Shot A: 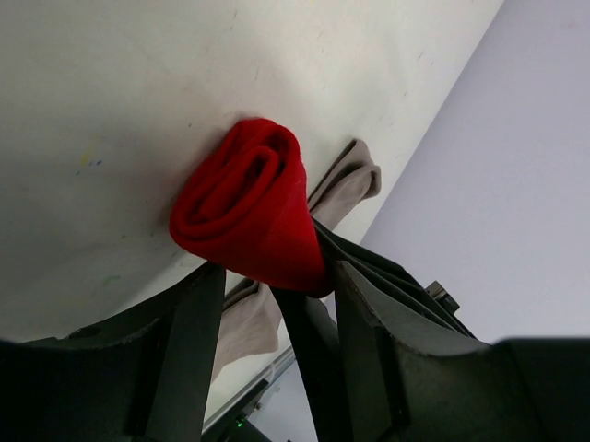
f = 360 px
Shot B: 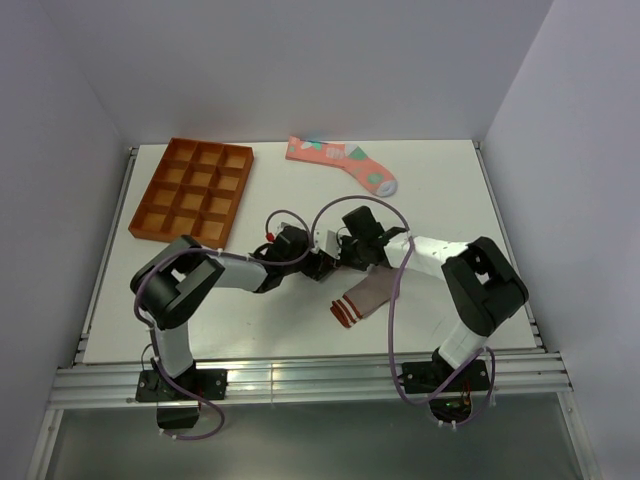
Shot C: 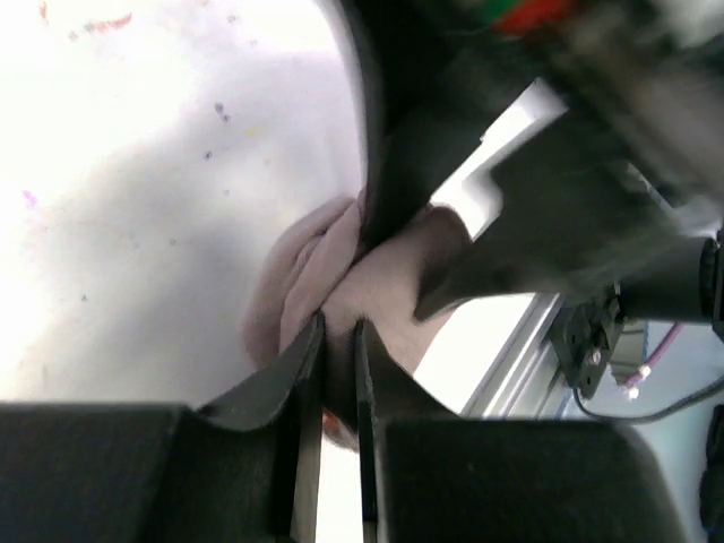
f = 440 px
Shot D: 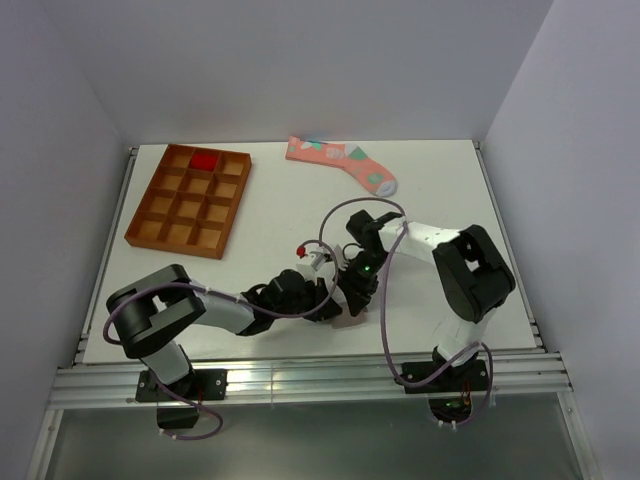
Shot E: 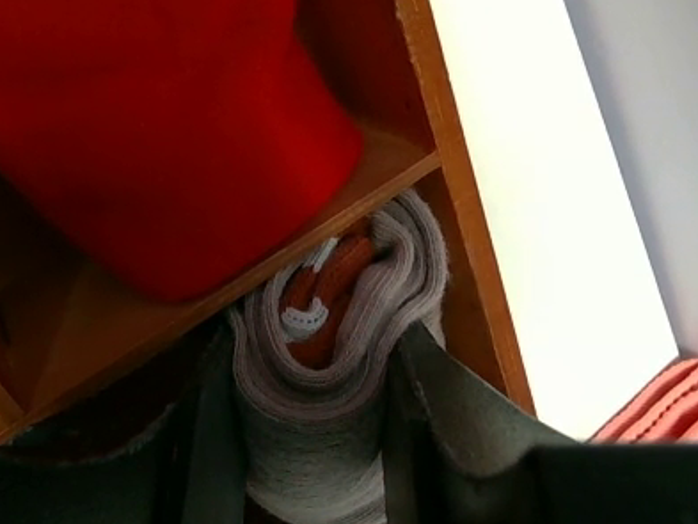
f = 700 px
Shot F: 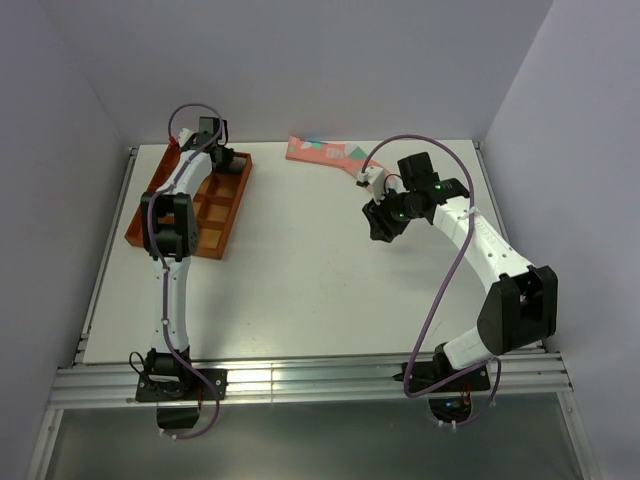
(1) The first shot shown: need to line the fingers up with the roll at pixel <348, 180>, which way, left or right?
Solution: The roll at pixel <348, 180>? right.
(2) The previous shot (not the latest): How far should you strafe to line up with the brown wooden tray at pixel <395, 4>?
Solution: Roughly 0.014 m to the right.
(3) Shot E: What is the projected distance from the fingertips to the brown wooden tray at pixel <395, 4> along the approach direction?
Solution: Looks like 0.019 m.
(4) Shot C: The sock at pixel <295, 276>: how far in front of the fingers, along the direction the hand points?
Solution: 0.017 m from the fingertips.
